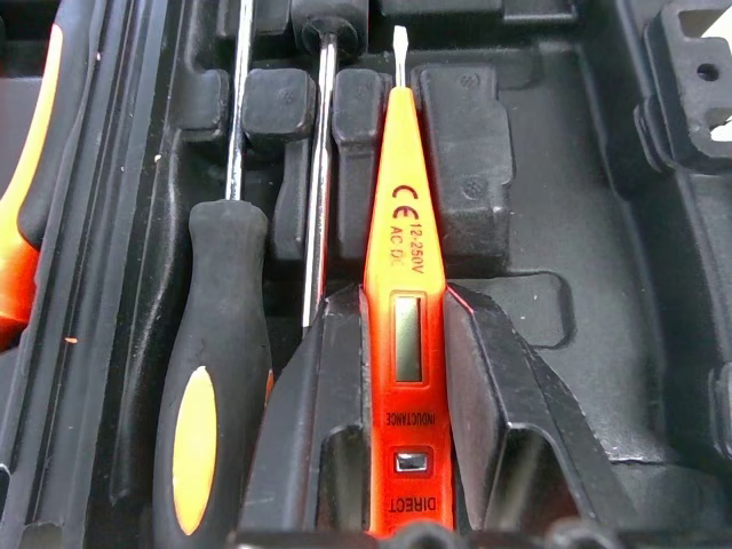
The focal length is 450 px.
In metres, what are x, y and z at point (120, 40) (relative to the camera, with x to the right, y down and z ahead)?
(-0.064, -0.062, 0.116)

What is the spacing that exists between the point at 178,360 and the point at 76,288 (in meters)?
0.03

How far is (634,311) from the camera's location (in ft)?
0.36

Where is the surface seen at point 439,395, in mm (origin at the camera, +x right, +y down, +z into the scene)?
(14, 23, 87)

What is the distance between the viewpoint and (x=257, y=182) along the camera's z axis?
0.392 ft

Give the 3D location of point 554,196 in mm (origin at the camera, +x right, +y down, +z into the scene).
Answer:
(50, -22, 120)

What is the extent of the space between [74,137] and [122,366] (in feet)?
0.19

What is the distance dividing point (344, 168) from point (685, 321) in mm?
85

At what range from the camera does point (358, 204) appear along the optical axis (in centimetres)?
10.7

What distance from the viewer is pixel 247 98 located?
0.12 metres

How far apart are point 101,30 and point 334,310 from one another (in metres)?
0.10

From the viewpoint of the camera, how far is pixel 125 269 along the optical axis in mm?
99

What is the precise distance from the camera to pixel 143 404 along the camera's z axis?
0.10 metres

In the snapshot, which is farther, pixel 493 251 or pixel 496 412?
pixel 493 251

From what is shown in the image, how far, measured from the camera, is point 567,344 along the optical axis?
0.11 m

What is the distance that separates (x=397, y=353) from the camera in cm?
8.9

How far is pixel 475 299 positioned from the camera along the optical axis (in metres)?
0.09

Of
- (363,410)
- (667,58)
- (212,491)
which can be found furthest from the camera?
(667,58)

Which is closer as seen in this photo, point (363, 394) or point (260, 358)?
point (363, 394)

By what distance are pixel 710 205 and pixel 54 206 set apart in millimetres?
148

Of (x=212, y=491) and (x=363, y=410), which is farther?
(x=212, y=491)

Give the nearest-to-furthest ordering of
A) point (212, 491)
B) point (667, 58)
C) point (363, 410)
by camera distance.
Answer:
point (363, 410)
point (212, 491)
point (667, 58)
